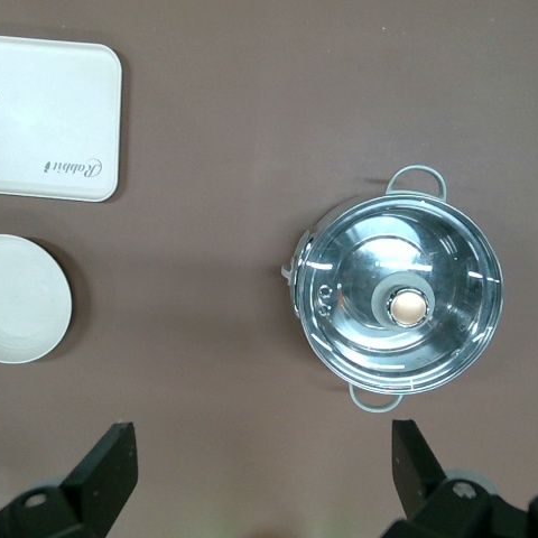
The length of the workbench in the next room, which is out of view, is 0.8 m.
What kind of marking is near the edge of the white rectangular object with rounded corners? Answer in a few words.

Printed lettering and a small logo

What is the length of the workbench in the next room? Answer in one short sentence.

The workbench in the next room is 0.8 m long.

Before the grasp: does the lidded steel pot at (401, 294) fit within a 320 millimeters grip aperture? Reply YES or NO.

YES

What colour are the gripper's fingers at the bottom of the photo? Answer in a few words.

Black

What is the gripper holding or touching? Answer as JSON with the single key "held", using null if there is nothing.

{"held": null}

